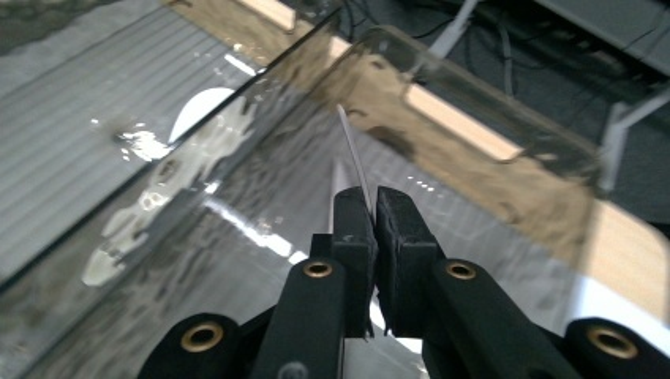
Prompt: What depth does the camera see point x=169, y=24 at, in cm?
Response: 27.2

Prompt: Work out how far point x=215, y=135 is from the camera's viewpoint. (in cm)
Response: 16.2

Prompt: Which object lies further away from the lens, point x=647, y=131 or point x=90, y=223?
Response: point x=647, y=131

